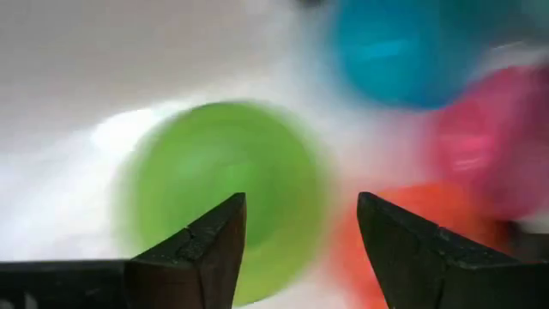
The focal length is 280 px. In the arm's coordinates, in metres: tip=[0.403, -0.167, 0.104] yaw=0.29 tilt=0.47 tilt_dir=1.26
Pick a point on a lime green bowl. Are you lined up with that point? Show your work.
Lime green bowl: at (227, 149)
Going straight down, the gripper lands at: (251, 188)
Offset right in the image ≈ -0.018 m
Offset up in the image ≈ 0.029 m
Image right, in the arm's axes = (cos(yaw), sin(yaw)) = (cos(0.29), sin(0.29)) = (0.958, 0.286)
Image up, in the arm's axes = (-sin(yaw), cos(yaw)) = (-0.286, 0.958)
Move = offset right * image right + offset up * image up = -0.018 * (0.958, 0.286) + 0.029 * (-0.286, 0.958) = (-0.026, 0.023) m
Target = tip + move = (0.403, -0.167) + (-0.026, 0.023) = (0.377, -0.144) m
Distance to move = sqrt((-0.026)^2 + 0.023^2) = 0.035 m
Lined up (within 0.02 m)? 0.035 >= 0.02, so no
